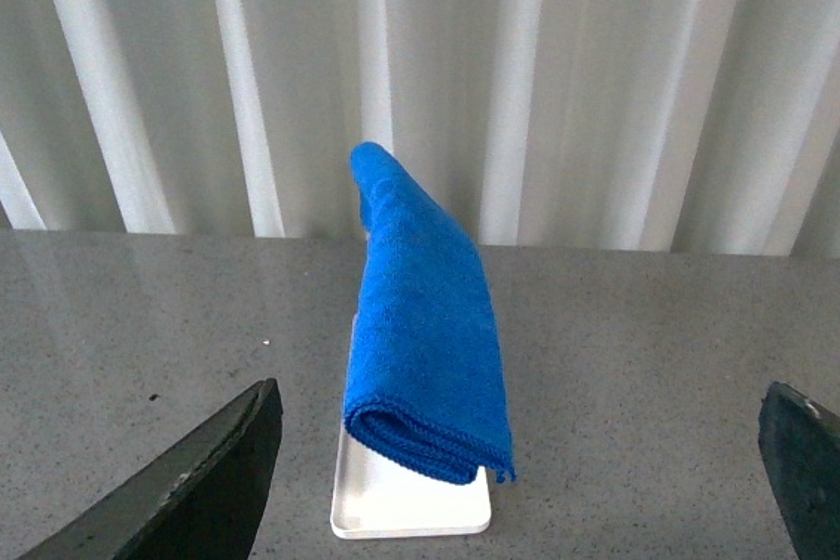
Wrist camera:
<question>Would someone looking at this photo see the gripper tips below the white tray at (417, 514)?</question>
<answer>no</answer>
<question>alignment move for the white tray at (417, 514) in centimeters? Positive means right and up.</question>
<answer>-3.7, -26.2</answer>
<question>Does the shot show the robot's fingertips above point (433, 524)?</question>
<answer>yes</answer>
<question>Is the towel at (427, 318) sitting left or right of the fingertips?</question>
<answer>left</answer>
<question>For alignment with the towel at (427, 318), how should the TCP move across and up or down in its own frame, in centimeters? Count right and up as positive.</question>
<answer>-2.6, -10.8</answer>
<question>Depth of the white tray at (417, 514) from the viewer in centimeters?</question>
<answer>39.5</answer>
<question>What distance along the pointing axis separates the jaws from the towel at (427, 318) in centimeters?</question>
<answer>19.1</answer>
